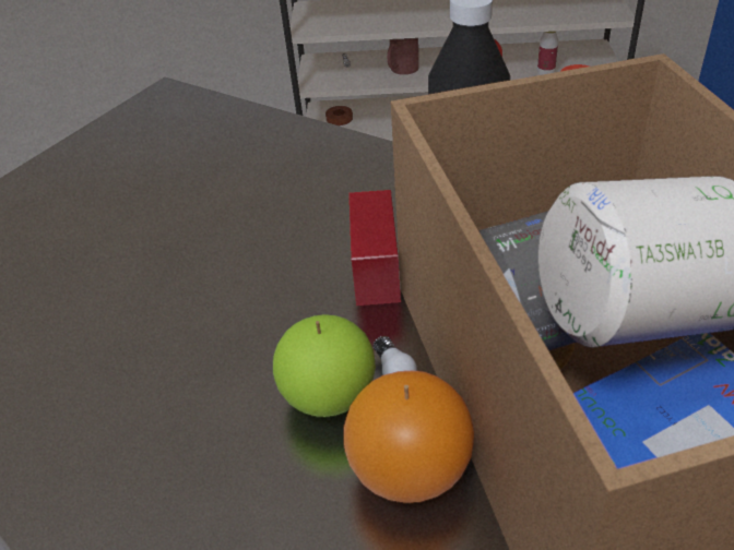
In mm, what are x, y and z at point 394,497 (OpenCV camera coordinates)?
(16, 128, 428)

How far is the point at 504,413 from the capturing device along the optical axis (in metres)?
0.379

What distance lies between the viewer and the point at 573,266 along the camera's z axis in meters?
0.353

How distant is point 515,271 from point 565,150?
171 mm

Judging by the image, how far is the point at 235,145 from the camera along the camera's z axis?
774 mm

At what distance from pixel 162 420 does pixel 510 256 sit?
270 mm

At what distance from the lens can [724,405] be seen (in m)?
0.407

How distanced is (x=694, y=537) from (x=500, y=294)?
0.444 feet

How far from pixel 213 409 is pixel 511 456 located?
0.752 ft

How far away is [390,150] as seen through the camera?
75.0cm

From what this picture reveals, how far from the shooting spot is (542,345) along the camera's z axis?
320 mm

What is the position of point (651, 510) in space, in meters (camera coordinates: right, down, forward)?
(0.112, 0.093, 0.286)

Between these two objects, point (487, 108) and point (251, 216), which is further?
point (251, 216)

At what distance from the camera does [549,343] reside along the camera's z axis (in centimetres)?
42.1

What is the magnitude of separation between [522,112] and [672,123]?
0.348ft

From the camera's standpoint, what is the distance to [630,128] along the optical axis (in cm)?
53.8

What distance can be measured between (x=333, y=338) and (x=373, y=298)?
0.358ft

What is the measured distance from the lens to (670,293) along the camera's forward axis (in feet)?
1.071

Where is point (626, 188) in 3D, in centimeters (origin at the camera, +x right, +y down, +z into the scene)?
(12.2, -4.1, 34.1)
